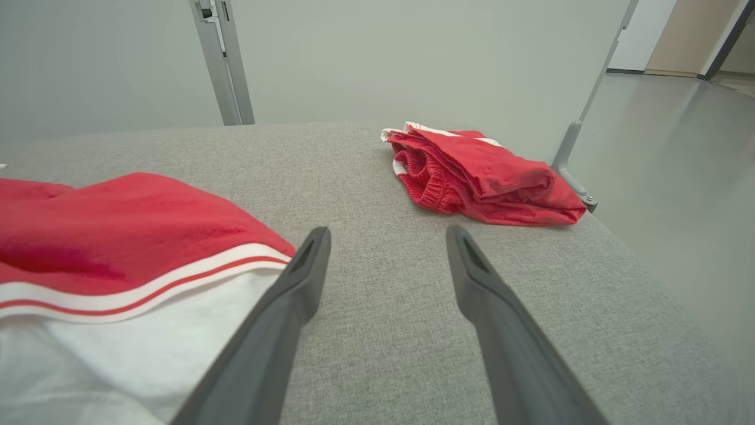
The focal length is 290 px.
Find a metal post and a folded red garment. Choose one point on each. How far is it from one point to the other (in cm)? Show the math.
Metal post: at (221, 59), depth ≈ 59.8 cm
Folded red garment: at (484, 176), depth ≈ 22.5 cm
Difference across the image ≈ 50.1 cm
Depth difference = 59.8 − 22.5 = 37.3 cm
Total distance = √(difference across the image² + depth difference²) = √(50.1² + 37.3²) = 62.5 cm
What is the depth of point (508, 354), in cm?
6.6
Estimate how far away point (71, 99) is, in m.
0.571
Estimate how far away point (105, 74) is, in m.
0.561
